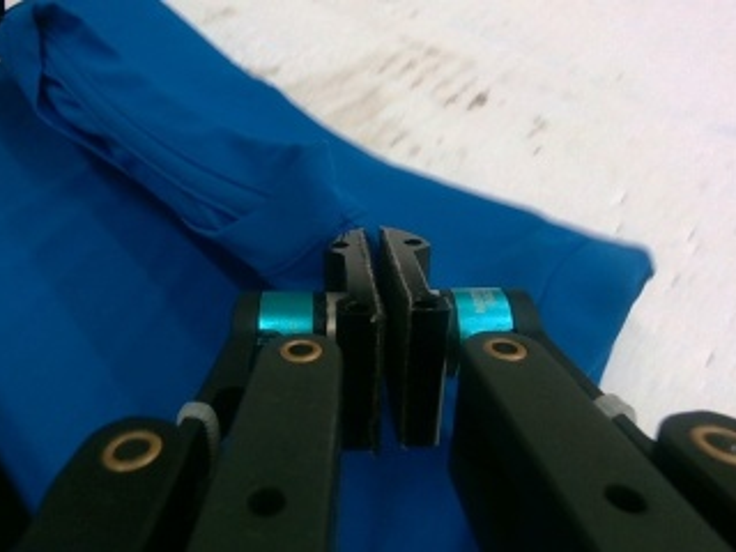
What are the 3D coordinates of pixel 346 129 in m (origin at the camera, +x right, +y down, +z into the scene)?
(-0.011, -0.069, 0.237)

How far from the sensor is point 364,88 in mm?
259

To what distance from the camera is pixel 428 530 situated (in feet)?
0.377

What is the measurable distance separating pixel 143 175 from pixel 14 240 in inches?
2.18

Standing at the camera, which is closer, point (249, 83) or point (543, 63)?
point (249, 83)

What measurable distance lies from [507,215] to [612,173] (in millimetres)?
74

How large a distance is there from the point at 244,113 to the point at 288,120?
0.017m

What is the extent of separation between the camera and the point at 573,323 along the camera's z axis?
17.0 centimetres

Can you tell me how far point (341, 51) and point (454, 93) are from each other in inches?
2.76

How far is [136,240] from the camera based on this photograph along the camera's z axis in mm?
177

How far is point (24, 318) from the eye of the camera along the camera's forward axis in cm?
15.6

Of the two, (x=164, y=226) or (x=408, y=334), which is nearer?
(x=408, y=334)

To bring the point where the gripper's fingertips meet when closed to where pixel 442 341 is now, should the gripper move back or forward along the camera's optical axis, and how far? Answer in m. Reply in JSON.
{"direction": "back", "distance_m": 0.026}

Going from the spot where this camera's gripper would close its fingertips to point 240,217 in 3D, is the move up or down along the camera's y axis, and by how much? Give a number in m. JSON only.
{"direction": "up", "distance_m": 0.025}

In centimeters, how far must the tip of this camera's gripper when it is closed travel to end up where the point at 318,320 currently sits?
2.7

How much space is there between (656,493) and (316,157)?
0.428 feet

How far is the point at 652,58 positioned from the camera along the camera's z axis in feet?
0.965

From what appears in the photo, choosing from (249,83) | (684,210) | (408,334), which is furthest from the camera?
(684,210)

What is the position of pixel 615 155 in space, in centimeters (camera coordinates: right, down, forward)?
(11.2, -5.5, 23.9)

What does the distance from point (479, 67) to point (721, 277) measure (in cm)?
15.6

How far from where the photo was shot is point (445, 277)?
6.86 inches

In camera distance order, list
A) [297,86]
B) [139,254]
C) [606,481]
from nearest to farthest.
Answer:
[606,481], [139,254], [297,86]

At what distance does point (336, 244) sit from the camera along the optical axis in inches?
4.48

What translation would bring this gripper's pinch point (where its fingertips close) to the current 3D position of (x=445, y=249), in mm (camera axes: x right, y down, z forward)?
(29, -16, 67)

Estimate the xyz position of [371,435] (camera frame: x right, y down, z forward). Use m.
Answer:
(0.000, 0.028, 0.090)

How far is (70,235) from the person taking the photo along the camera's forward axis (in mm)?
176

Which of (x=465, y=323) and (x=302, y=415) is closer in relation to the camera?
(x=302, y=415)
